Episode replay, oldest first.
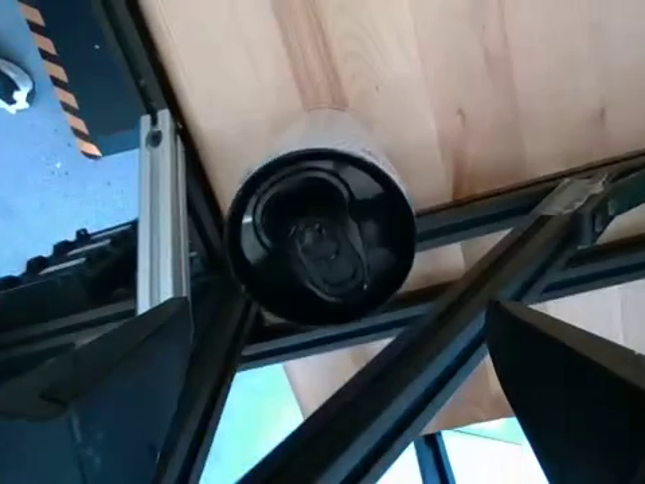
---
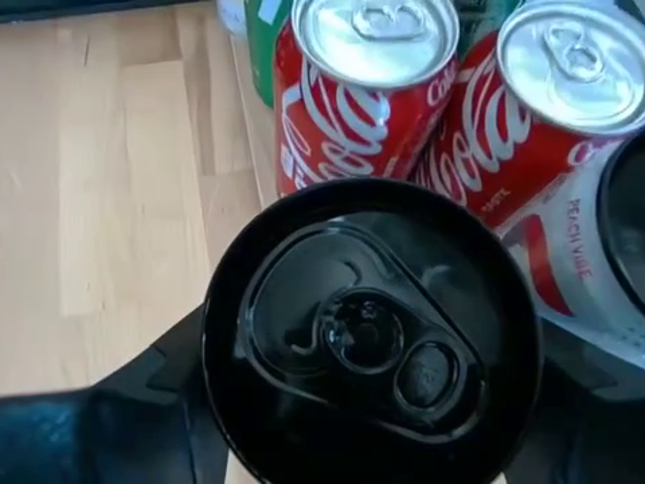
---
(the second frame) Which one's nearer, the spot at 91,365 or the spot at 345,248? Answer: The spot at 345,248
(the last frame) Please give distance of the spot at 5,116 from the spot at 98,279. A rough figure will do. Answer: Roughly 0.15 meters
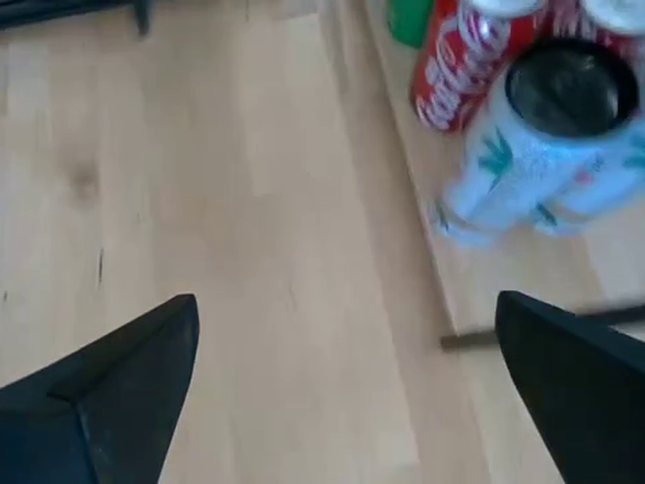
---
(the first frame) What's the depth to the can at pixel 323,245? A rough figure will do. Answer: Roughly 0.13 meters
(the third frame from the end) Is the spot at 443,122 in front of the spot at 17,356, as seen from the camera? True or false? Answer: True
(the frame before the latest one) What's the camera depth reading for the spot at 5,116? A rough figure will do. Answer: Roughly 0.31 meters
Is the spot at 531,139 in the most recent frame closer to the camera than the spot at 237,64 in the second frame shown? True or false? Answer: True
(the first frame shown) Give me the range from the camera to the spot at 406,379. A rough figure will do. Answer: Roughly 0.13 meters
